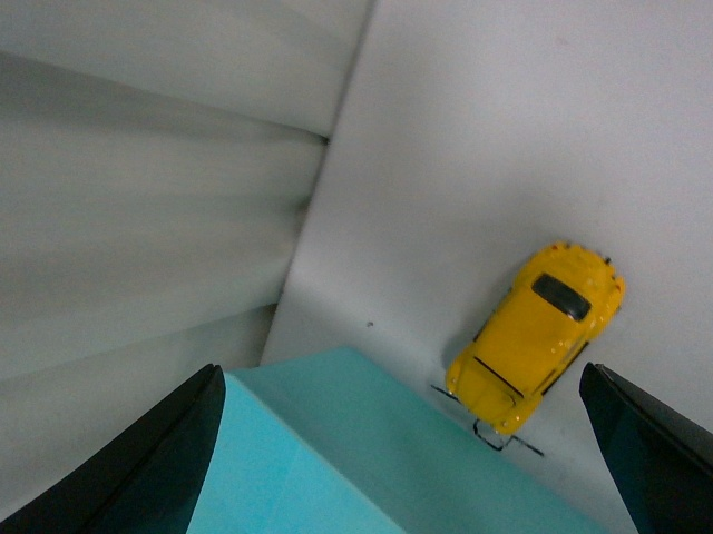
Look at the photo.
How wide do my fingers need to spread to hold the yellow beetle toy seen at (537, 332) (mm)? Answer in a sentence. The width of the yellow beetle toy seen at (537, 332) is 41 mm.
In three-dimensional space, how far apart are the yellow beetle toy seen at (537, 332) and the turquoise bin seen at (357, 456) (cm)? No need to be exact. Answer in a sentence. As the crow flies, the yellow beetle toy seen at (537, 332) to the turquoise bin seen at (357, 456) is 10 cm.
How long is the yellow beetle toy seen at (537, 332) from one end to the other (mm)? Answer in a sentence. The longest side of the yellow beetle toy seen at (537, 332) is approximately 102 mm.
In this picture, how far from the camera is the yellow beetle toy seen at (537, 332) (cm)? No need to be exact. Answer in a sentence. From the lens, the yellow beetle toy seen at (537, 332) is about 20 cm away.
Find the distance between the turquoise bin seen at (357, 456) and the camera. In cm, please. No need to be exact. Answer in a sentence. The turquoise bin seen at (357, 456) sits 20 cm from the camera.
